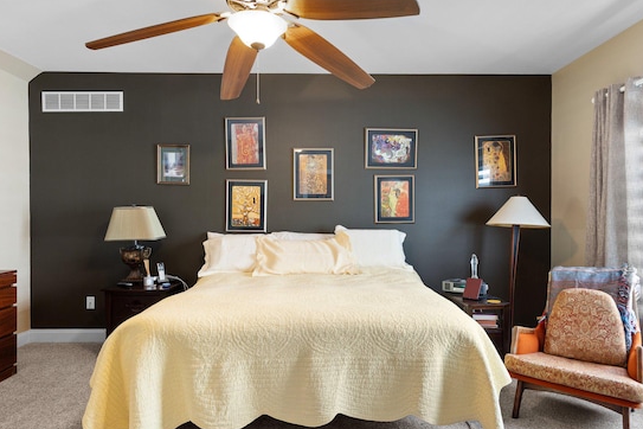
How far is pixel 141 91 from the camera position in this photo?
13.1 ft

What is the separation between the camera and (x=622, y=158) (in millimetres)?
2921

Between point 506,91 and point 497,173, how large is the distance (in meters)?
0.83

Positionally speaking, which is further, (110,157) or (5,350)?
(110,157)

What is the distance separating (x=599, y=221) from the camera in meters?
3.05

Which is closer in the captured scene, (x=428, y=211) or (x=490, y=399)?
(x=490, y=399)

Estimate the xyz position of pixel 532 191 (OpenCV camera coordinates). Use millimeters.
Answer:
(2112, -229, 3975)

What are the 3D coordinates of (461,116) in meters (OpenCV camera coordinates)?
(1.41, -0.98, 4.01)

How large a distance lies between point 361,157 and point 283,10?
215 cm

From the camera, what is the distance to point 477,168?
3988 mm

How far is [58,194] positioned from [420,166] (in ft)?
11.9

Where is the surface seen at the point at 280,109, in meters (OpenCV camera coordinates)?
(-0.41, -1.04, 4.00)

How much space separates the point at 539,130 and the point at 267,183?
2.78 meters

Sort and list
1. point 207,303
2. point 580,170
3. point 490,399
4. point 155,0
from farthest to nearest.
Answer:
point 580,170
point 155,0
point 207,303
point 490,399

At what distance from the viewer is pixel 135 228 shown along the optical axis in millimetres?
3507

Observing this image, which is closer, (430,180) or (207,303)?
(207,303)

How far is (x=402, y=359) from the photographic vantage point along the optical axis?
201cm

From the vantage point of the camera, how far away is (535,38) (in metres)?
3.20

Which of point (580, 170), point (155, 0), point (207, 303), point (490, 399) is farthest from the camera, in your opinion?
point (580, 170)

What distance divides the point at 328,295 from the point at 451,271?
2.01 m

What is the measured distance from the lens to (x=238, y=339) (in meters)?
2.00

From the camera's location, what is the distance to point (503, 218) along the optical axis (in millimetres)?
3410

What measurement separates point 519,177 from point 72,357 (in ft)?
14.8
